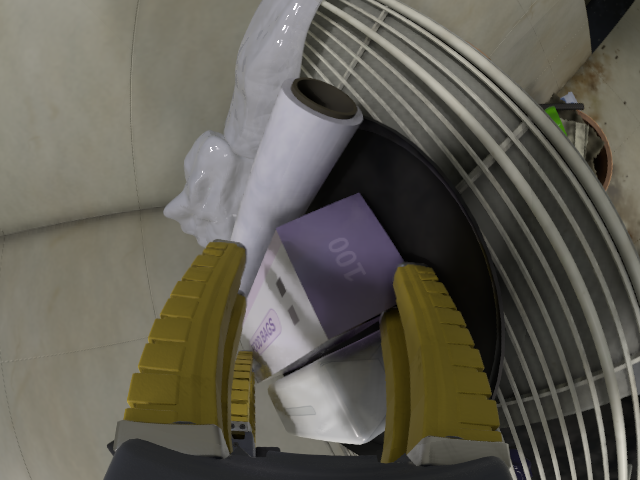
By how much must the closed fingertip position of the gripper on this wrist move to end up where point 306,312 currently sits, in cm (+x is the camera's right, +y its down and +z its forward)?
(-0.7, 1.4, 0.8)

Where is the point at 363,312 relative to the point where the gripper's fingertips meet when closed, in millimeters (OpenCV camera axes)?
(25, 11, -3)

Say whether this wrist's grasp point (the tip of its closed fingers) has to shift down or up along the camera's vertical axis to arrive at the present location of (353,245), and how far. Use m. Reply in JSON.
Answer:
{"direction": "up", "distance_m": 0.025}

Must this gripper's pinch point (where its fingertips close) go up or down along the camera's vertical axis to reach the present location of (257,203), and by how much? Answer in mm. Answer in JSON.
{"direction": "up", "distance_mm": 52}

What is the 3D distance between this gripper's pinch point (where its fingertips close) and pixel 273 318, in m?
0.071

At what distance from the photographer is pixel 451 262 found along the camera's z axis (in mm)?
135

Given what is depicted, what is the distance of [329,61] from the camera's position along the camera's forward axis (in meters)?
0.202

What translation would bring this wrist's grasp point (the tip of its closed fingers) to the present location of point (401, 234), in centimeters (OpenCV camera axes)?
(5.1, -3.1, 1.7)

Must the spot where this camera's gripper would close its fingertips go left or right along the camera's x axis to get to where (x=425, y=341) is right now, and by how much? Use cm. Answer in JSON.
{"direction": "right", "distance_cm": 3.8}

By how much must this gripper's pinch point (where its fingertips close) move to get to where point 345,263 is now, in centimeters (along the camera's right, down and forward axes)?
(1.6, -1.4, 1.0)

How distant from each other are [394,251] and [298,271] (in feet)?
0.188

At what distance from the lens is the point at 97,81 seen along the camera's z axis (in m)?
0.197

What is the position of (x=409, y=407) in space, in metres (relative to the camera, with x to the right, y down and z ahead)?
(0.035, 0.066, 0.088)

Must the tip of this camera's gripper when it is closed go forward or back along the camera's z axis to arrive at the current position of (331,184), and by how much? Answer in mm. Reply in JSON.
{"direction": "forward", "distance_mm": 67}

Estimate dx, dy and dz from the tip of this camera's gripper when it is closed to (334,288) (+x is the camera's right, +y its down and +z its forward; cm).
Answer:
(0.9, -0.1, 0.4)

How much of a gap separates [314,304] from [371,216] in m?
0.065

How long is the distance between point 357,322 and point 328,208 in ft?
0.239

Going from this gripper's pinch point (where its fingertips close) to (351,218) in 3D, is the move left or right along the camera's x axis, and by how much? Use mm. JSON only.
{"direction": "right", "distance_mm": 21}

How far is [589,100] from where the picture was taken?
51.7 centimetres

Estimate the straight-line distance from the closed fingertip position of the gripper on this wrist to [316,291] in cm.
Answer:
0.4
